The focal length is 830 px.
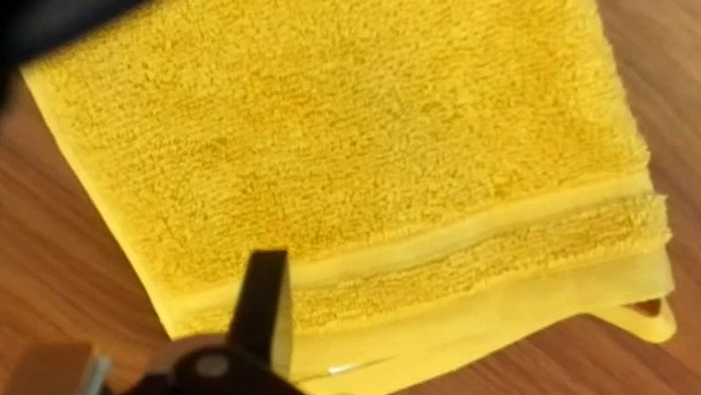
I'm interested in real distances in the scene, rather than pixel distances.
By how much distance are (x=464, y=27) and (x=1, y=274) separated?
0.680 ft

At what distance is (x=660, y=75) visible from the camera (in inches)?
11.52

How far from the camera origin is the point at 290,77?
0.279m

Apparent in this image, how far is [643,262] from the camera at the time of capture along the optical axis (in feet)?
0.898

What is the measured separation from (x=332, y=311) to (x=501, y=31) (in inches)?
4.45

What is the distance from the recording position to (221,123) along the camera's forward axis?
28.6cm

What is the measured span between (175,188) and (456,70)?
0.105m

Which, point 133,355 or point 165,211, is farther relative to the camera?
point 133,355

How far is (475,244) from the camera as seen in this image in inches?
11.44

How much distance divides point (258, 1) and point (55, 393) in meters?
0.188

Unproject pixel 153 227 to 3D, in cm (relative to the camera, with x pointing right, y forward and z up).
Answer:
(-7.0, 29.8, -1.1)

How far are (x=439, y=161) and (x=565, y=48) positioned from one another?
5.6 centimetres

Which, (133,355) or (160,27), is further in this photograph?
(133,355)

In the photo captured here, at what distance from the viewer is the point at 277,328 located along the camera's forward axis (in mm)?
131

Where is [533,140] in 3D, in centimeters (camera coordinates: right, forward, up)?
(6.2, 27.7, 1.9)

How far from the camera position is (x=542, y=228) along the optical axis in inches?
11.20

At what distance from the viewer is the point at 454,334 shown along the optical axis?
11.52 inches

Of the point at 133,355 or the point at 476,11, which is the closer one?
the point at 476,11

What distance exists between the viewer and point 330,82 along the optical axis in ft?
0.913

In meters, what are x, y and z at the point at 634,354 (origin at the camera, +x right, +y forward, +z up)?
(0.114, 0.332, -0.063)

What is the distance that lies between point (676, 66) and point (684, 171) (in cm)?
4.0
